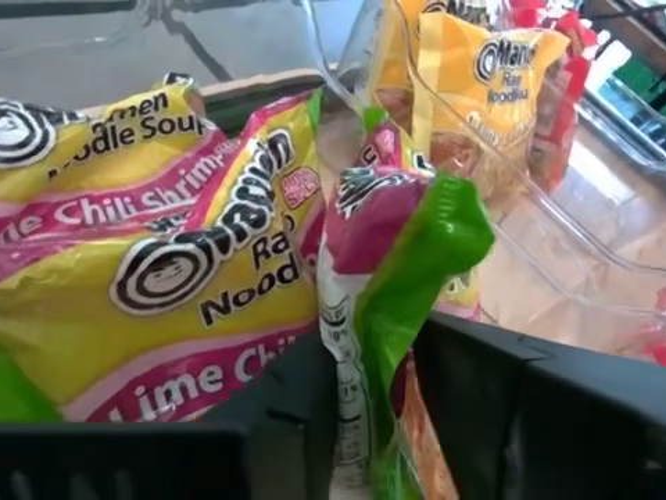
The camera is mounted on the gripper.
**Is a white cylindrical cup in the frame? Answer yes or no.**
no

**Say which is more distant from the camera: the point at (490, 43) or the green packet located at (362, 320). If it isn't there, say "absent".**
point at (490, 43)

